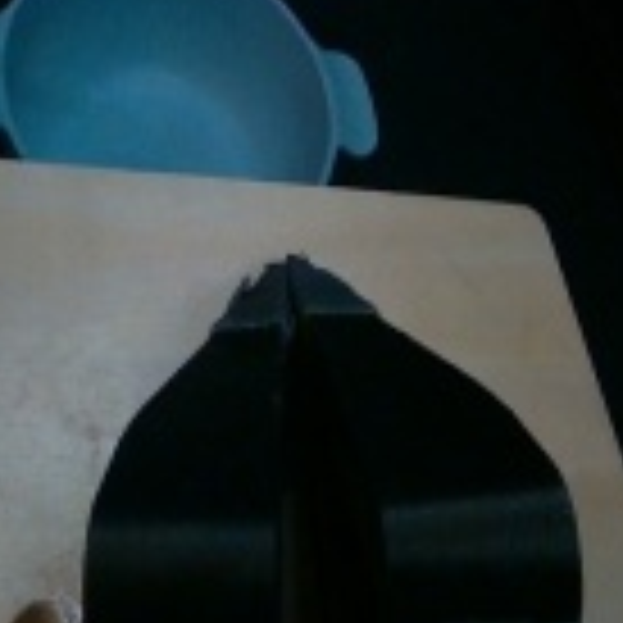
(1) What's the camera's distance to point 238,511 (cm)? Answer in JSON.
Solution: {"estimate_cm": 7.5}
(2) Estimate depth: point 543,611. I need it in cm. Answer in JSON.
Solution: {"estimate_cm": 7.6}
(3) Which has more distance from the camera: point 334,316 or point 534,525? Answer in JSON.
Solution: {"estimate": "point 334,316"}
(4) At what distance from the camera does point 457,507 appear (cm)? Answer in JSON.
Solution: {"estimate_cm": 7.6}
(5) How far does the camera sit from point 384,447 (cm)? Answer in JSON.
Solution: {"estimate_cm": 8.4}
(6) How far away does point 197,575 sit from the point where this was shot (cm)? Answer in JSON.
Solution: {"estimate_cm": 7.2}
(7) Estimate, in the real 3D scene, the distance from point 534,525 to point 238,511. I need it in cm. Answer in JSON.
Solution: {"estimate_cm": 3.0}
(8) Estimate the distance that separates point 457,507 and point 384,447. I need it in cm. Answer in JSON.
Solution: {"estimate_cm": 1.1}
